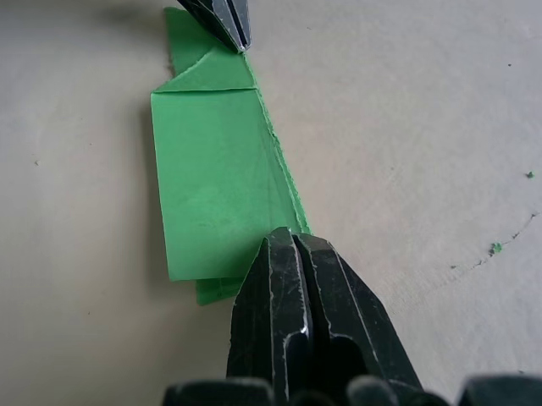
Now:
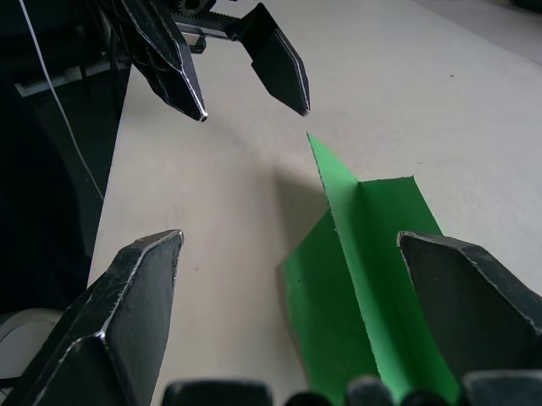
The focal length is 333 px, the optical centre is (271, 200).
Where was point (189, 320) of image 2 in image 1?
[24, 217]
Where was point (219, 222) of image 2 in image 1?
[50, 89]
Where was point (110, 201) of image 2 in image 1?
out of view
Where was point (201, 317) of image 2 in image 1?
[40, 209]
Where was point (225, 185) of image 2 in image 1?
[51, 39]
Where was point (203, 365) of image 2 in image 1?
[50, 262]
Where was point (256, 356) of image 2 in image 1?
[114, 236]
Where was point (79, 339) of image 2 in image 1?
on the gripper
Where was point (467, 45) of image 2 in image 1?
out of view
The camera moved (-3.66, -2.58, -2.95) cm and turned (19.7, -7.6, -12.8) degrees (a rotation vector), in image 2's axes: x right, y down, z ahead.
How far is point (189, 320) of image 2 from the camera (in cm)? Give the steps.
Match in image 1: (24, 217)
Lens distortion: small
With the camera's turn undone = (24, 217) rotated by (-19.7, 7.6, 12.8) degrees = (67, 280)
Disparity in x = 67 - 189 = -122 px
Pixels from centre = 67 - 271 = -204 px
Depth = (focal length * move right - pixels from centre * move ahead) / disparity = (333 * (-3.66) - (-204) * (-2.95)) / (-122) = (-1218.78 - 601.8) / (-122) = -1820.58 / (-122) = 14.9 cm
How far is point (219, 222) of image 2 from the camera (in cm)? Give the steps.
Match in image 1: (50, 89)
Lens distortion: small
With the camera's turn undone = (50, 89) rotated by (-19.7, 7.6, 12.8) degrees = (135, 175)
Disparity in x = 135 - 219 = -84 px
Pixels from centre = 135 - 271 = -136 px
Depth = (focal length * move right - pixels from centre * move ahead) / disparity = (333 * (-3.66) - (-136) * (-2.95)) / (-84) = (-1218.78 - 401.2) / (-84) = -1619.98 / (-84) = 19.3 cm
